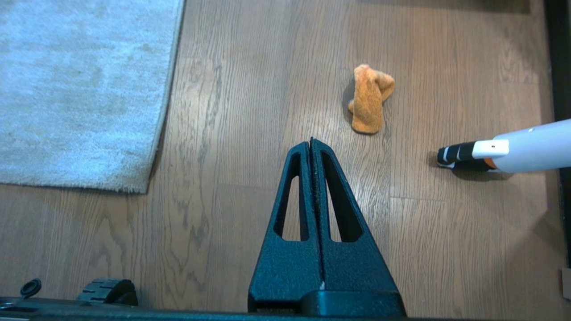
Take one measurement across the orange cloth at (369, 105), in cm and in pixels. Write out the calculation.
Real size ≈ 13.2 cm
Edges: (365, 133), (375, 70)
Size in the image = sqrt((375 - 365)^2 + (133 - 70)^2) = 64 px
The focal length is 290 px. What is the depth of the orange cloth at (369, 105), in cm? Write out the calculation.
Depth = focal length * real size / size in the image = 290 * 13.2 / 64 = 59.8 cm
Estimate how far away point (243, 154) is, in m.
0.64
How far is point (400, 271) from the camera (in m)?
0.59
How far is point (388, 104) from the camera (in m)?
0.66
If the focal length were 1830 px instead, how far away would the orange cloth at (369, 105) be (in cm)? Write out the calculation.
Depth = focal length * real size / size in the image = 1830 * 13.2 / 64 = 377.4 cm
